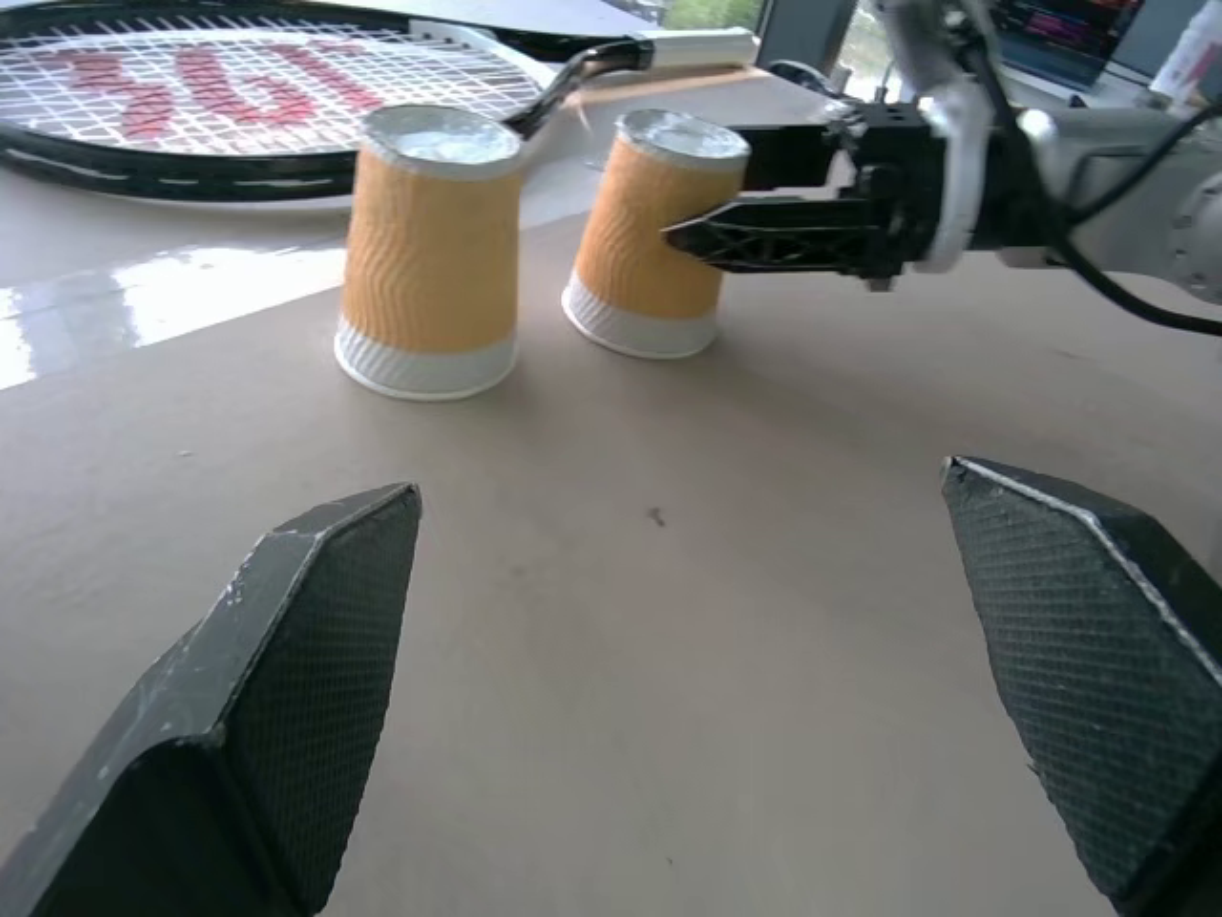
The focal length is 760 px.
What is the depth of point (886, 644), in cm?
22.4
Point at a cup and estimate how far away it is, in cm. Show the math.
Position in the image: (426, 333)
Edge pixels: (422, 400), (435, 108)
Apparent size = √((435 - 422)² + (400 - 108)²) = 292 px
True size ≈ 9.7 cm
Distance from the camera = focal length × true size / apparent size = 760 × 9.7 / 292 = 25.2 cm
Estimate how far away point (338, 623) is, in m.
0.07
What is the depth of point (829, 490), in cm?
27.3
